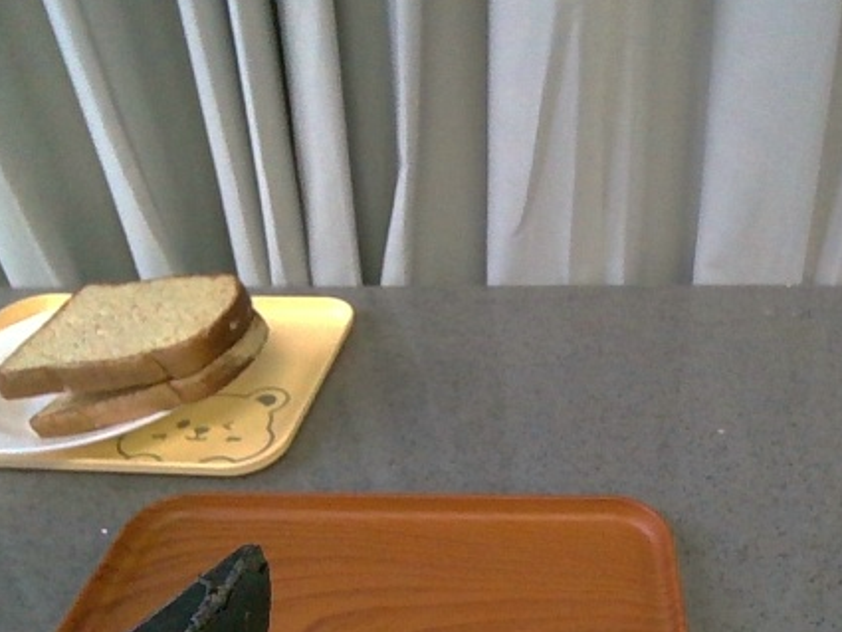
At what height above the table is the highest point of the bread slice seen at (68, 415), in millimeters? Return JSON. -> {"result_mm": 38}
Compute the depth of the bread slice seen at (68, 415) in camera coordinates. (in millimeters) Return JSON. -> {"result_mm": 508}
